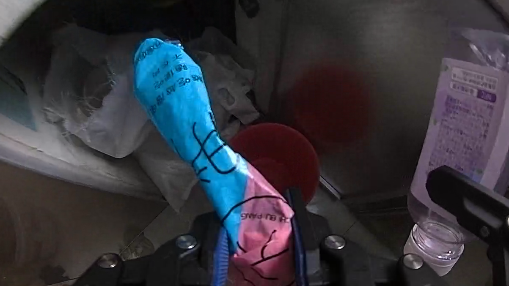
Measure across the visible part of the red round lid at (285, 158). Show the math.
Physical span ~ 21.6 cm
Opposite edges: (250, 125), (317, 187)
Apparent span = sqrt((317 - 250)**2 + (187 - 125)**2) = 91 px
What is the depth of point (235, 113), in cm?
65.6
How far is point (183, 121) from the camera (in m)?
0.096
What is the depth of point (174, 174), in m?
0.651
